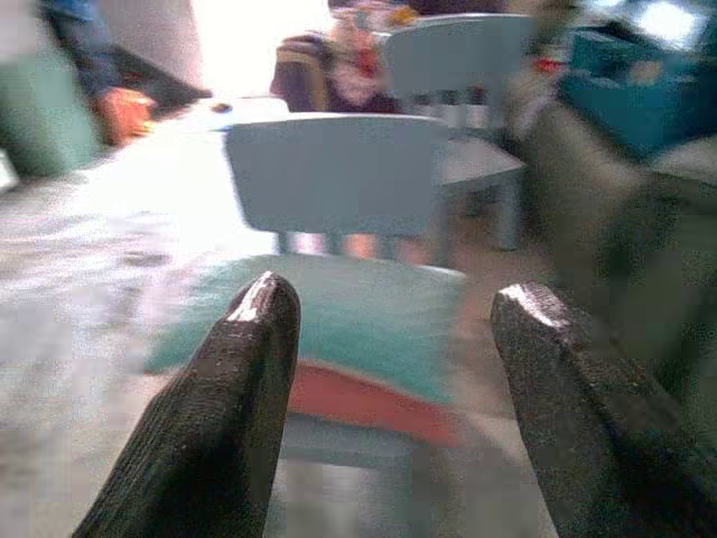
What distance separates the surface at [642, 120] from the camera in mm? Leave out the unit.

884

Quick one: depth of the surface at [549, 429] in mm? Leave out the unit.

77

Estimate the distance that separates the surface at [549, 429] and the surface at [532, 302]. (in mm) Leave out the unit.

23

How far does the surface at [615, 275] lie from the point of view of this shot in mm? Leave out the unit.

932

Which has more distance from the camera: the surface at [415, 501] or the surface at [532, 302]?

surface at [415, 501]

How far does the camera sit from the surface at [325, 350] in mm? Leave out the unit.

589

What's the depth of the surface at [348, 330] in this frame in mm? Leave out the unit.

588

